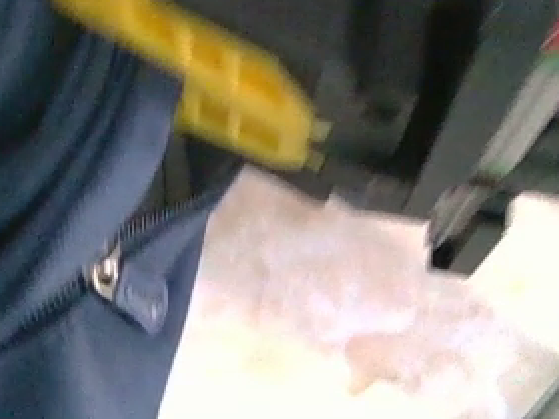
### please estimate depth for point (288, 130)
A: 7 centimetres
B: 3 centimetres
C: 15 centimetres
C

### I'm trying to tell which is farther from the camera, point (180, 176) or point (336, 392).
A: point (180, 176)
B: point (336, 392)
B

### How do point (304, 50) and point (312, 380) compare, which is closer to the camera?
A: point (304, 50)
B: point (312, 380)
A

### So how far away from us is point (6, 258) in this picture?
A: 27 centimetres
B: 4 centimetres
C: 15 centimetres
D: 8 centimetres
C

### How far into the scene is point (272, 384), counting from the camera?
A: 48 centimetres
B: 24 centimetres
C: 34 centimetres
C

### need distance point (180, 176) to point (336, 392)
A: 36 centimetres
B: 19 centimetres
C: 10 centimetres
B

